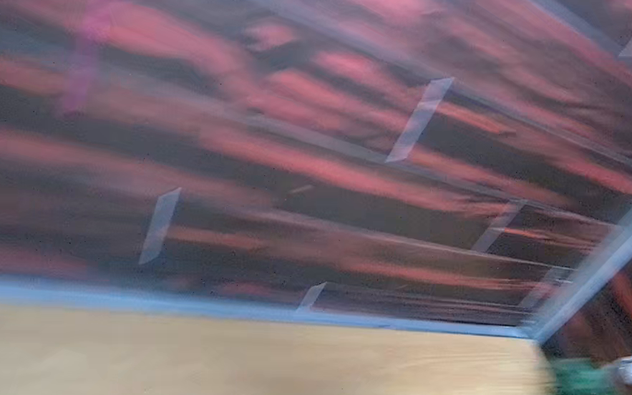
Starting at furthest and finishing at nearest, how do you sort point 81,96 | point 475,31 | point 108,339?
point 108,339 > point 475,31 > point 81,96

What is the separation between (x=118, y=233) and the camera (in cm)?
56.2

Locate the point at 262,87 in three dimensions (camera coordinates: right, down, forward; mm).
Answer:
(-46, -96, 484)

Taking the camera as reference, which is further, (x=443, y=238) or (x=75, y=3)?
(x=443, y=238)

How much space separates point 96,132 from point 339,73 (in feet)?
0.75

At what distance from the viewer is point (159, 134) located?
49.6 centimetres

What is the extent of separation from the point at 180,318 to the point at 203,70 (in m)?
0.31

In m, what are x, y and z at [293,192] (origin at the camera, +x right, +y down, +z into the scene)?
(-0.020, -0.004, 0.577)

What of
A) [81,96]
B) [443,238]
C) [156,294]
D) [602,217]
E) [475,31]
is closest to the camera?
[81,96]

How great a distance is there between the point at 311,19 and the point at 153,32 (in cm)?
13.2

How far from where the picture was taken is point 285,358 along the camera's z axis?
650 millimetres

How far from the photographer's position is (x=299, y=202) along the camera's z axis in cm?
58.9

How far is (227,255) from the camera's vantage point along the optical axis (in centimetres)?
61.9

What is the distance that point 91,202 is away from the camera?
0.53 meters

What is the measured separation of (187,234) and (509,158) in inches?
16.41

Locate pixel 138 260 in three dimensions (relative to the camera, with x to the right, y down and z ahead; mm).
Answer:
(-196, 70, 592)

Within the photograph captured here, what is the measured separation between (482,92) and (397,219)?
195 mm

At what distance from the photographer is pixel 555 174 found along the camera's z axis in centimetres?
66.3

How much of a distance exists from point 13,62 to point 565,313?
0.90 meters

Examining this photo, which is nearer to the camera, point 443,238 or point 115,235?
point 115,235

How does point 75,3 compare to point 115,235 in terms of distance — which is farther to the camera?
point 115,235

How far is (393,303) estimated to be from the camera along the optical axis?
77.1 cm

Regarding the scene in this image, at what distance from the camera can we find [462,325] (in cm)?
85.5
